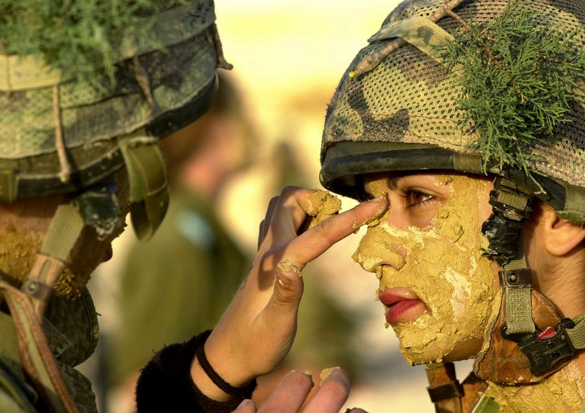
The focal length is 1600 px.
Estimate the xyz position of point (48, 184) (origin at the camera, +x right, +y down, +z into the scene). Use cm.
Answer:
(-70, -6, 458)

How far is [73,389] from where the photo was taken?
5.47m

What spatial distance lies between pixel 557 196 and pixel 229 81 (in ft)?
30.0

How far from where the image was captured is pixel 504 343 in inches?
258

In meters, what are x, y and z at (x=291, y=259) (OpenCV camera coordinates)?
(-0.01, 0.21, 6.32)

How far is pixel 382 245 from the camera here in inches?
264

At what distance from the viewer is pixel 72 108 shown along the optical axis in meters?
4.54

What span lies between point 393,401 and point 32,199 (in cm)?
1139

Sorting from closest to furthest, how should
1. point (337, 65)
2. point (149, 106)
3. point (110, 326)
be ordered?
point (149, 106) < point (110, 326) < point (337, 65)

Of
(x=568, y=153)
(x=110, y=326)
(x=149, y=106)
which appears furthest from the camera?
(x=110, y=326)

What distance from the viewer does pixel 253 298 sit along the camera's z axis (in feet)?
22.5

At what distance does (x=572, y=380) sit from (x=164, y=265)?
7256 millimetres

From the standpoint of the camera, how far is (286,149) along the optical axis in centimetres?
1798

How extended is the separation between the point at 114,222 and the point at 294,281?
4.33ft

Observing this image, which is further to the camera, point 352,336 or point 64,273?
point 352,336

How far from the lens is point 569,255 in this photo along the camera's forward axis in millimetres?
6629

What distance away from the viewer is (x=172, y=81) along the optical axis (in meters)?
4.84

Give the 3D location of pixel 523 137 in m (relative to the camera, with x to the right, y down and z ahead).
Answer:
(0.86, -0.26, 5.93)

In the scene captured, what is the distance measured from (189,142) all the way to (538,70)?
26.0ft

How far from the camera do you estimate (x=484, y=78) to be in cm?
590

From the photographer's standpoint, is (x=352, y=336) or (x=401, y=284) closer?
(x=401, y=284)

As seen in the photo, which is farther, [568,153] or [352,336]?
[352,336]

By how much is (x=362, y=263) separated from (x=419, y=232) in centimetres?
32
